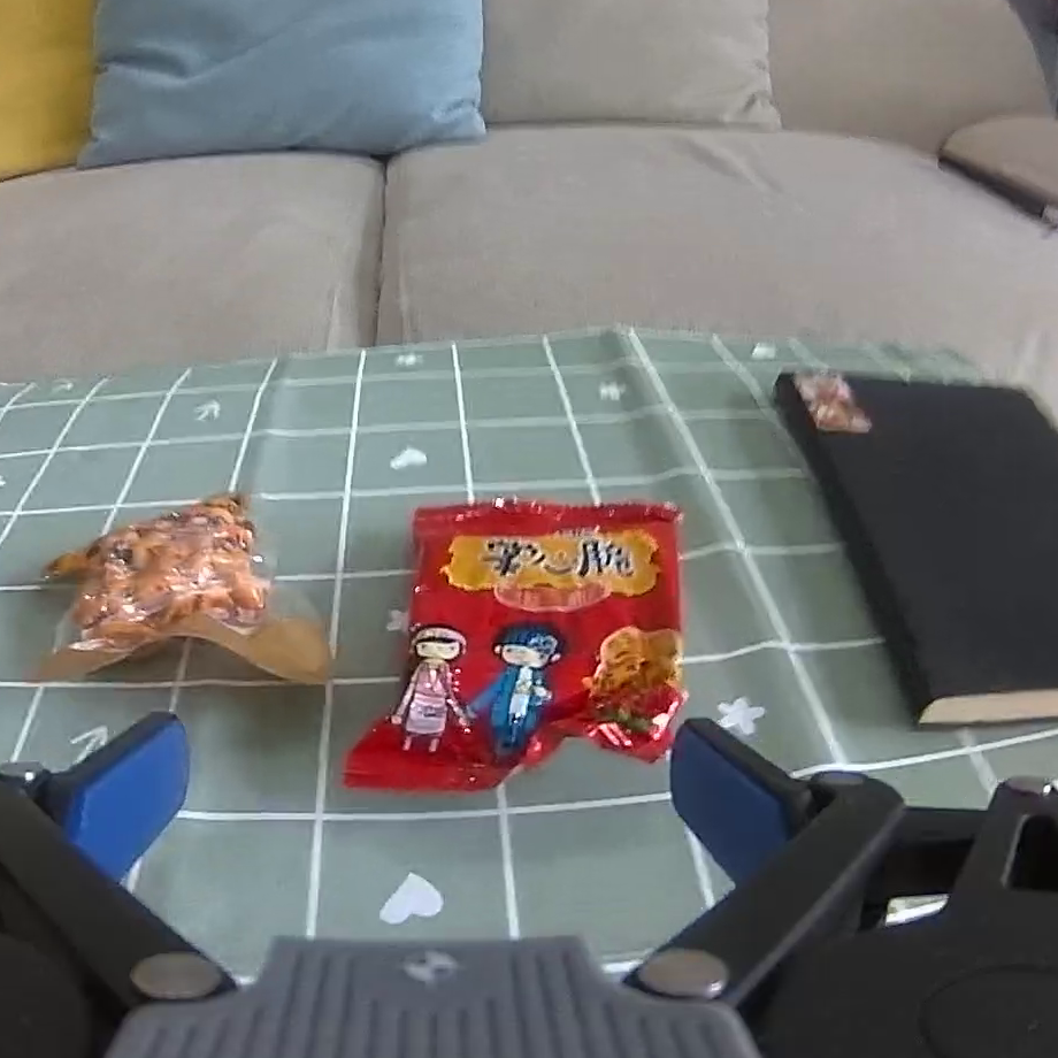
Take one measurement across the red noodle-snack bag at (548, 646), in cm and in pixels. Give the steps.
Physical size ~ 7.0 cm
Opposite edges: (409, 646), (680, 646)
Size in the image = 680 - 409 = 271 px
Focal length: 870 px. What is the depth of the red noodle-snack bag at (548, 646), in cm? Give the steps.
Depth = focal length * physical size / size in the image = 870 * 7.0 / 271 = 22.5 cm
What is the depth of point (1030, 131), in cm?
82.5
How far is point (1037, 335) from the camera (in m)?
0.462
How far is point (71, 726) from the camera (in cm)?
23.4
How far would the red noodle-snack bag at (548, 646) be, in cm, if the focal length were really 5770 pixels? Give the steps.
Depth = focal length * physical size / size in the image = 5770 * 7.0 / 271 = 149.0 cm
